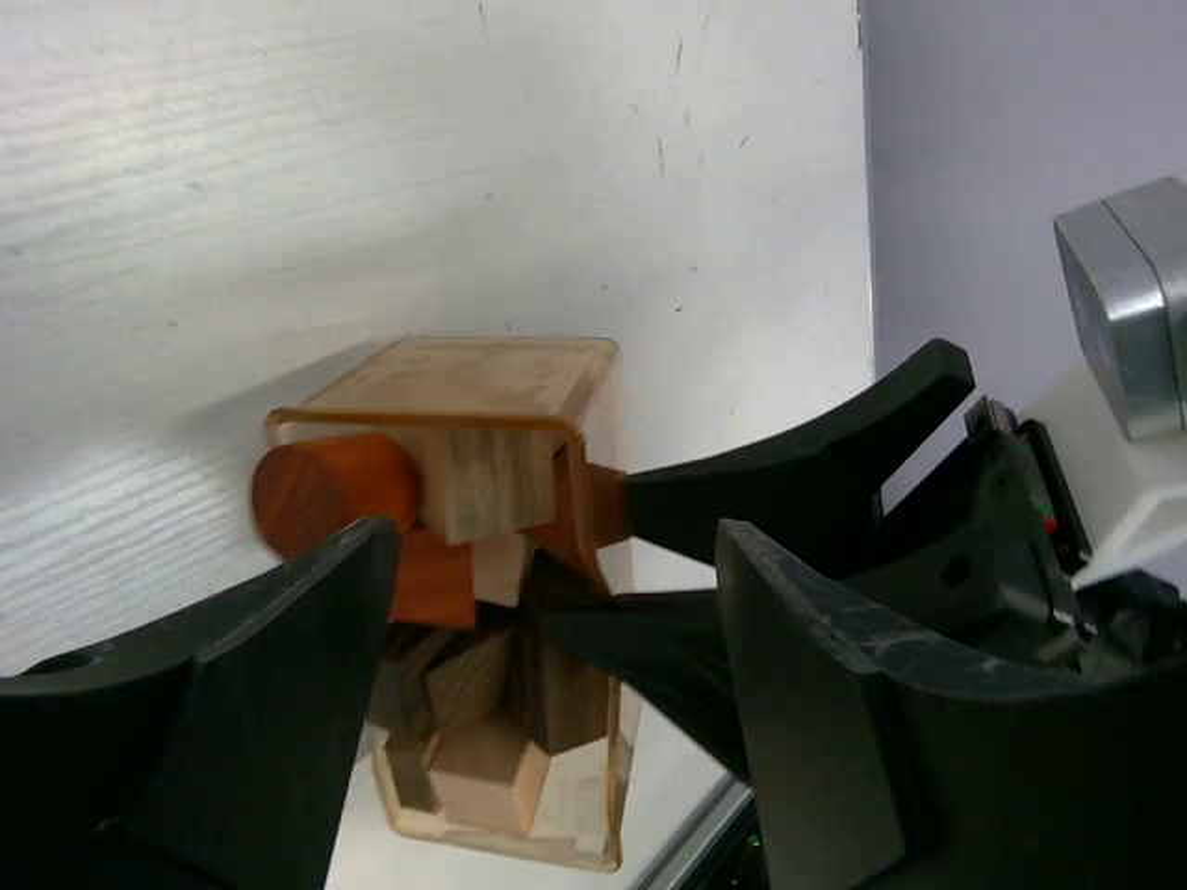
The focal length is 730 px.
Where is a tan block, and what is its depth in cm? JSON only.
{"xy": [488, 770], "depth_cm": 22.2}
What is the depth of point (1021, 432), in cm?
18.7
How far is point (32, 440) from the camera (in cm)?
18.0
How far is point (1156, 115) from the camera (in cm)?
39.4
